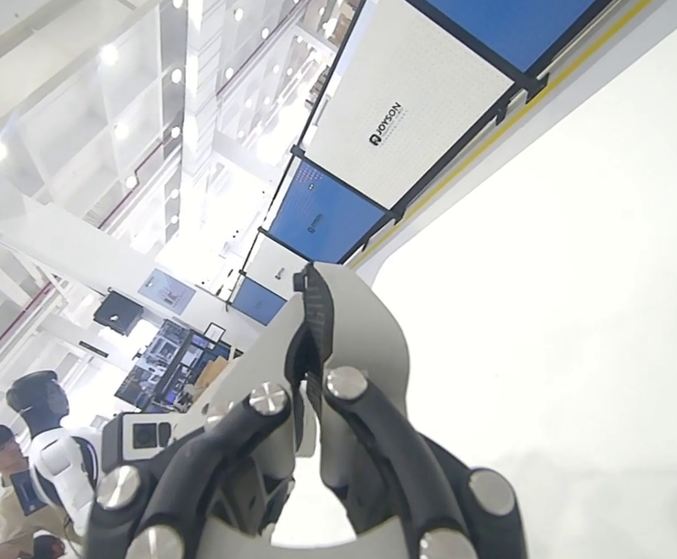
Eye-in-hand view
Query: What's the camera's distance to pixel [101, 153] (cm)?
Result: 635.2 centimetres.
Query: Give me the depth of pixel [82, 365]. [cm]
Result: 590.9 centimetres.
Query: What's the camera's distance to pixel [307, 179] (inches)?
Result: 128.9 inches.
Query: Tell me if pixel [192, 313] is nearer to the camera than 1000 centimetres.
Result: Yep.
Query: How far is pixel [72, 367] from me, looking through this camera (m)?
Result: 5.928 metres.
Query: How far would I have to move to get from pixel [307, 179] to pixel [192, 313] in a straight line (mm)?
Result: 2903 millimetres.
